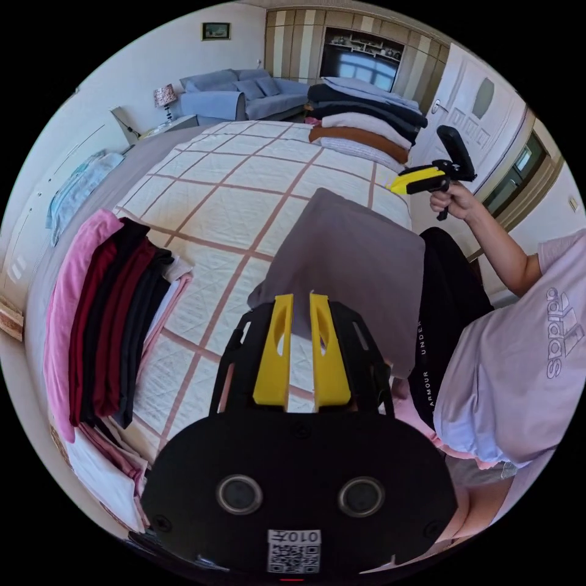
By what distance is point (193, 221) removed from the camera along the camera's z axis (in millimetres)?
345

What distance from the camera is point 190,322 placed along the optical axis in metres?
0.27

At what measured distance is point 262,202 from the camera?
1.206 ft

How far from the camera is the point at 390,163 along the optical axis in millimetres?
450

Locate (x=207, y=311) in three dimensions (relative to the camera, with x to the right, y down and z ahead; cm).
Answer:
(-15.2, 2.0, 27.3)

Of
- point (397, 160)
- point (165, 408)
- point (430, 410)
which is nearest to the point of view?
point (165, 408)

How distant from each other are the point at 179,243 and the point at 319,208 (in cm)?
31.7

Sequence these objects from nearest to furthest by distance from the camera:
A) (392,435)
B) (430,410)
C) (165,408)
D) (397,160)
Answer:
(392,435) → (165,408) → (430,410) → (397,160)

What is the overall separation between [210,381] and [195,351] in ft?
0.18

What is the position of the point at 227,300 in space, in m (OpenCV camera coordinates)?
(-0.117, 0.001, 0.282)

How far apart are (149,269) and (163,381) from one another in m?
0.19

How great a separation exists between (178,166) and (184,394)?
760 mm

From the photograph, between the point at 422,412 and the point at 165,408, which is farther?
the point at 422,412

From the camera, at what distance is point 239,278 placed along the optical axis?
11.66 inches

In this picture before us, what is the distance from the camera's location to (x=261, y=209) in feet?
1.18

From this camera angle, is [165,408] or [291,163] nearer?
[165,408]

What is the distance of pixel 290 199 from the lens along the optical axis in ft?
1.23

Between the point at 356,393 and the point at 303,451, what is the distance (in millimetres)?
32

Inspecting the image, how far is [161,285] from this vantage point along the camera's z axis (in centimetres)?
23.3

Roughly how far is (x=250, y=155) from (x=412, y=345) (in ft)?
2.34

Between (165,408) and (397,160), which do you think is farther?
(397,160)

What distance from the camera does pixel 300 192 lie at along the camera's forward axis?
1.268 feet

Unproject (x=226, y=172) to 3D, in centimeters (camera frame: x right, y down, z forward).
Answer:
(-21.2, -39.4, 41.9)
